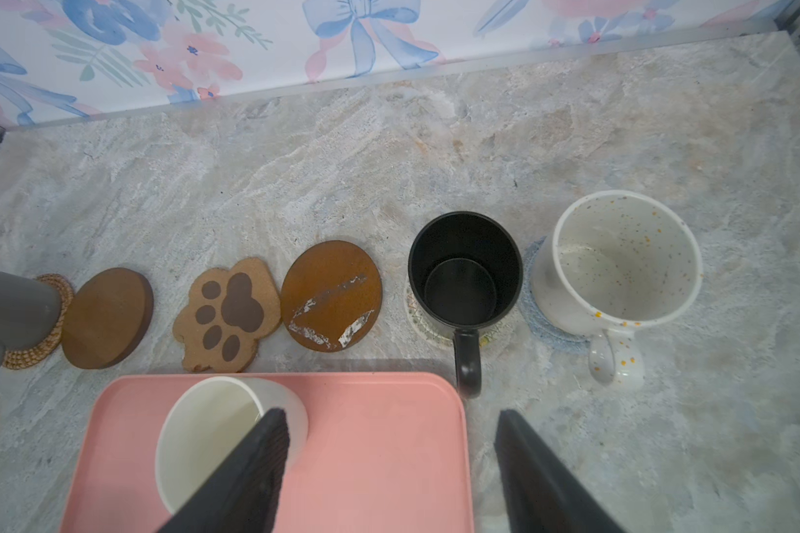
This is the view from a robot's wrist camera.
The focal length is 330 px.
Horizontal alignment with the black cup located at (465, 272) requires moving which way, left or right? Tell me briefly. Looks like right.
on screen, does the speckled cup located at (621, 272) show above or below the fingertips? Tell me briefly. The speckled cup located at (621, 272) appears above the fingertips in the photo.
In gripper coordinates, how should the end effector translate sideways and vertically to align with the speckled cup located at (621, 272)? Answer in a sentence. Move 20.3 cm right and 6.9 cm down.
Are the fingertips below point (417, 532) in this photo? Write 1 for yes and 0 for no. 0.
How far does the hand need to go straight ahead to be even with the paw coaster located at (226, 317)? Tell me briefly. 23.1 cm.
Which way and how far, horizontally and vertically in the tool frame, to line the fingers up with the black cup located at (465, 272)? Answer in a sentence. The gripper should go 6.8 cm right and 8.6 cm down.
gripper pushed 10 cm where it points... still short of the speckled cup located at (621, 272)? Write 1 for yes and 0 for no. 1
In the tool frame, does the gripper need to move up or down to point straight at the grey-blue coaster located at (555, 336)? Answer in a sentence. Go down.
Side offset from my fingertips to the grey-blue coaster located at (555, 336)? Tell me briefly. Looks like 14.6 cm right.
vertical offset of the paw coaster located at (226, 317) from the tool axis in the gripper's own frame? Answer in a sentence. Go 15.0 cm down.
